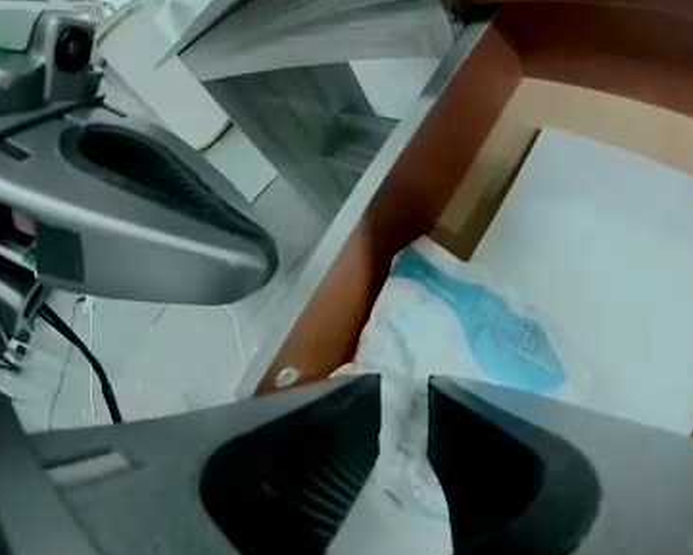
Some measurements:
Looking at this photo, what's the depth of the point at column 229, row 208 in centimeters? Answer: 10.8
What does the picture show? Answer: A gripper with black-padded jaws is at a crumpled white and blue item in a reddish-brown open container, with another gray gripper-like device to the left.
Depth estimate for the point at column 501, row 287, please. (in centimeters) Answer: 10.7
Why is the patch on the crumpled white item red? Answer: The patch on the crumpled white item is blue, not red.
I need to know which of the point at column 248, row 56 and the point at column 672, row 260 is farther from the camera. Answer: point at column 248, row 56
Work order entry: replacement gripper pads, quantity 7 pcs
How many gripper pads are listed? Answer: 7 pcs
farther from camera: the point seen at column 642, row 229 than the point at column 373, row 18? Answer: nope
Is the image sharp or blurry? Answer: Blurry
